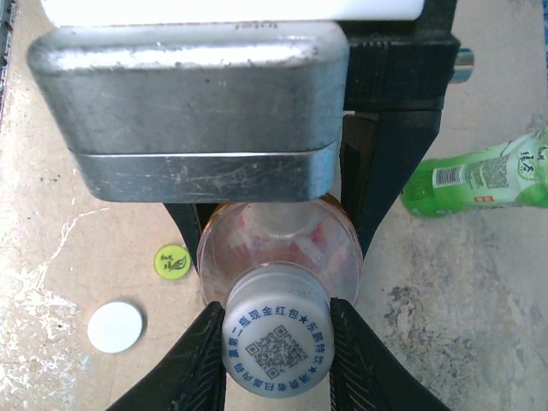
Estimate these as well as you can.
### What distance is point (x=170, y=279) from the camera at?
(A) 42.5 cm
(B) 28.2 cm
(C) 18.8 cm
(B)

### The white cap located at (x=276, y=348) is how far from the camera?
(A) 39.8 cm
(B) 87.4 cm
(C) 18.1 cm
(D) 8.3 cm
(D)

### Who's closer to the camera, point (x=510, y=259) or point (x=100, y=308)?
(A) point (x=510, y=259)
(B) point (x=100, y=308)
(B)

### Between point (x=230, y=297) and point (x=41, y=282), what's closest to the camera?
(A) point (x=41, y=282)
(B) point (x=230, y=297)
(B)

